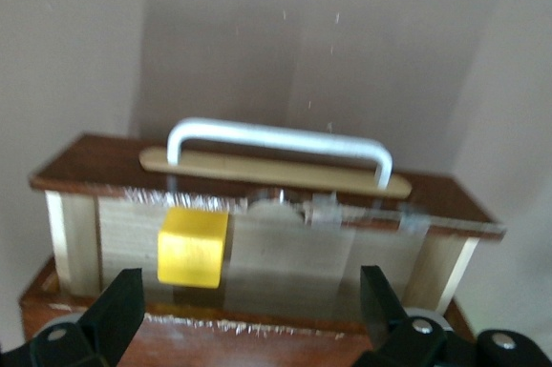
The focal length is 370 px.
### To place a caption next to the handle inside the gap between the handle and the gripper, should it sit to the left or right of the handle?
right

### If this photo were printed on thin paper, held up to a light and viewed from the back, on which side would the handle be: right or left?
right

